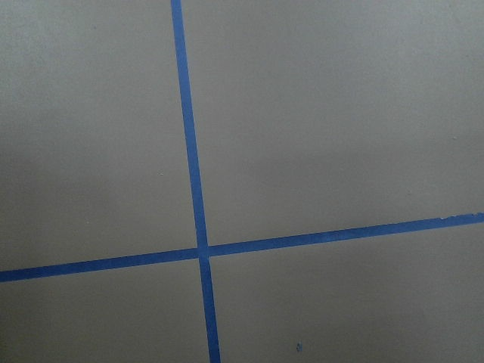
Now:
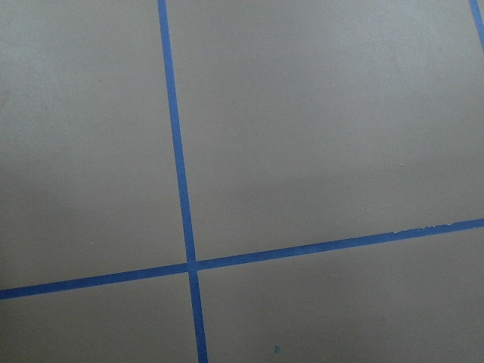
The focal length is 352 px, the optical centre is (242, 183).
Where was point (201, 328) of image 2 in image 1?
[213, 321]
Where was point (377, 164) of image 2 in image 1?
[426, 136]
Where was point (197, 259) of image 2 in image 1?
[209, 243]
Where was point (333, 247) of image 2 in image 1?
[368, 234]
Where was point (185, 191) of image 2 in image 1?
[196, 165]
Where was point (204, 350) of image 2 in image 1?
[216, 345]
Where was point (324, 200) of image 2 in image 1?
[360, 178]
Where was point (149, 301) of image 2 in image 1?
[154, 290]
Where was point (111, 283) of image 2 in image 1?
[111, 268]
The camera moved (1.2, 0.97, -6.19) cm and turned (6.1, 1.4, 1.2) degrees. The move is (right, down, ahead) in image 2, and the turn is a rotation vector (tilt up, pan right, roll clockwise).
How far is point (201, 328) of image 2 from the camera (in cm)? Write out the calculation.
In image 1: (213, 321)
Lens distortion: small
Corrected for the turn = (213, 321) rotated by (-6.1, -1.4, -1.2) degrees = (206, 367)
Parallax in y = 367 - 328 = 39 px
Pixels from centre = 367 - 183 = 184 px
Depth = (focal length × move down - pixels from centre × move ahead) / parallax = (352 × 0.97 - 184 × (-6.19)) / 39 = (341.44 - (-1138.96)) / 39 = 1480.4 / 39 = 38.0 cm
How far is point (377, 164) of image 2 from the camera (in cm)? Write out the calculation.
In image 1: (426, 136)
Lens distortion: small
Corrected for the turn = (426, 136) rotated by (-6.1, -1.4, -1.2) degrees = (413, 170)
Parallax in x = 413 - 377 = 36 px
Pixels from centre = 413 - 242 = 171 px
Depth = (focal length × move right - pixels from centre × move ahead) / parallax = (352 × 1.2 - 171 × (-6.19)) / 36 = (422.4 - (-1058.49)) / 36 = 1480.89 / 36 = 41.1 cm
